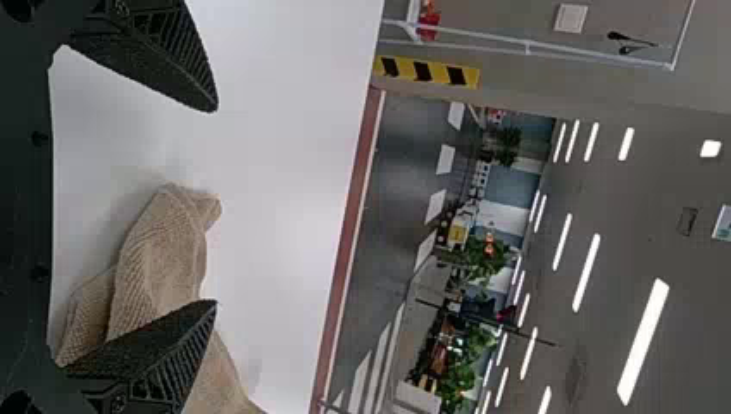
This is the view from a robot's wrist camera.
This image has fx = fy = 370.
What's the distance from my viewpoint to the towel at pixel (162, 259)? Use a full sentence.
Seen from the camera, the towel at pixel (162, 259) lies at a depth of 0.8 ft.
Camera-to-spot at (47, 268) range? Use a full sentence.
From the lens, the spot at (47, 268) is about 0.3 ft away.
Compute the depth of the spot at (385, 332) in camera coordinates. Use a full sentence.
The distance between the lens and the spot at (385, 332) is 17.9 ft.
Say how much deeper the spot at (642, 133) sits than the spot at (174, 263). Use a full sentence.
Behind the spot at (174, 263), at a greater camera distance, sits the spot at (642, 133), by 15.7 ft.
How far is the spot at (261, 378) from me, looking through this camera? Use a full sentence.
Measured from the camera, the spot at (261, 378) is 1.5 ft away.
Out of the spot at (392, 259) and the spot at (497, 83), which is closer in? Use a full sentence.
When the spot at (392, 259) and the spot at (497, 83) are compared by distance to the camera, the closer is the spot at (497, 83).
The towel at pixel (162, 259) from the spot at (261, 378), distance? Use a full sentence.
The towel at pixel (162, 259) and the spot at (261, 378) sit about 0.9 ft from each other.
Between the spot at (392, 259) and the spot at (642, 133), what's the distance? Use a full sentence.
The Euclidean distance from the spot at (392, 259) to the spot at (642, 133) measures 12.5 ft.
